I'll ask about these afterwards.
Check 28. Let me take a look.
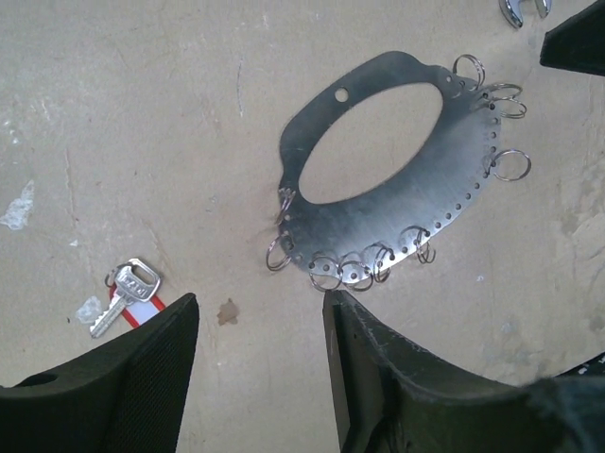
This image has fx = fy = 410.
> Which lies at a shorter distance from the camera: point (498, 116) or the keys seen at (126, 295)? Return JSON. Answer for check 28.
{"answer": "keys seen at (126, 295)"}
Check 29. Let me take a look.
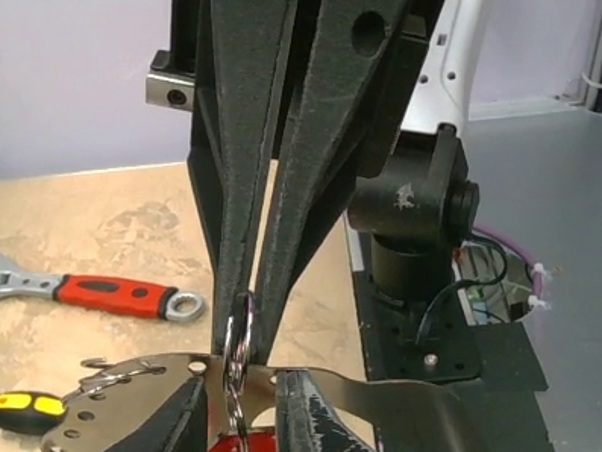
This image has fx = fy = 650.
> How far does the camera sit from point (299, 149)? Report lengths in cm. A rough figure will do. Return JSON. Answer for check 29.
{"answer_cm": 15}
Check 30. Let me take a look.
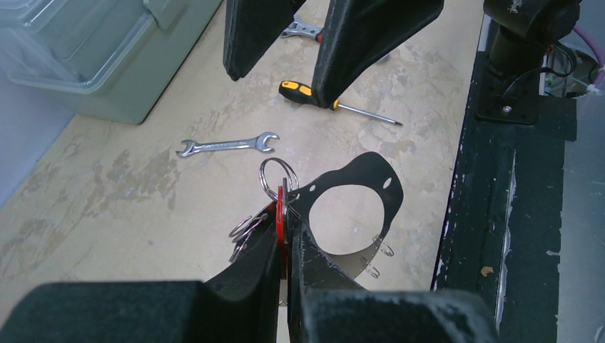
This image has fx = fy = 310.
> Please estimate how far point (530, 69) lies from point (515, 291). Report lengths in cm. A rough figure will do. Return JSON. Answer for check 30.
{"answer_cm": 28}
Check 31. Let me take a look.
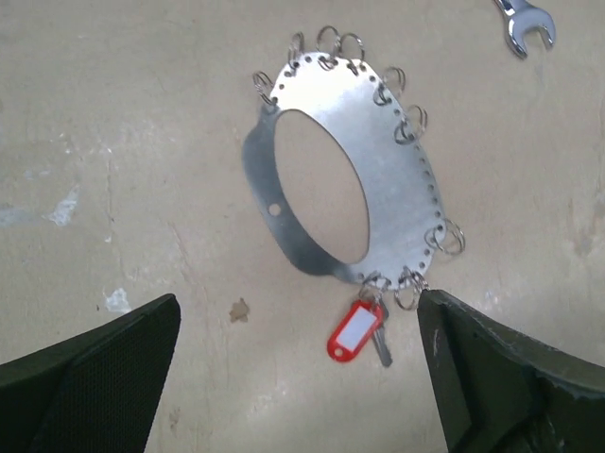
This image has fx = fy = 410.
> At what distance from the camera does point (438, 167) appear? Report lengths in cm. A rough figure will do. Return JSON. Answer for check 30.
{"answer_cm": 39}
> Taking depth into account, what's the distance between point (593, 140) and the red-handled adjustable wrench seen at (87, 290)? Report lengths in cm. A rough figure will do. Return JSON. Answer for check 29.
{"answer_cm": 53}
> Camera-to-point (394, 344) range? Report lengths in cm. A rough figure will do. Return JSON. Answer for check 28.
{"answer_cm": 10}
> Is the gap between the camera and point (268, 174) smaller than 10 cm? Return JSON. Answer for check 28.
{"answer": false}
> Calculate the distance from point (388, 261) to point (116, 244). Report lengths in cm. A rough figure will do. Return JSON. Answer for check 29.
{"answer_cm": 29}
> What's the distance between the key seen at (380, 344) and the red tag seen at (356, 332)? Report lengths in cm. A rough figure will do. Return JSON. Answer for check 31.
{"answer_cm": 2}
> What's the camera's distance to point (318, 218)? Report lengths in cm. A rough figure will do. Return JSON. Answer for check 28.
{"answer_cm": 26}
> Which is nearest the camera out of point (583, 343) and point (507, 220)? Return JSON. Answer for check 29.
{"answer": "point (583, 343)"}
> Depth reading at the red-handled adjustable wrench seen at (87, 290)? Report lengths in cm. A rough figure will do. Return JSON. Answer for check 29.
{"answer_cm": 56}
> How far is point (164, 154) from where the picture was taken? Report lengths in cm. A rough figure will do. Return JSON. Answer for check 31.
{"answer_cm": 28}
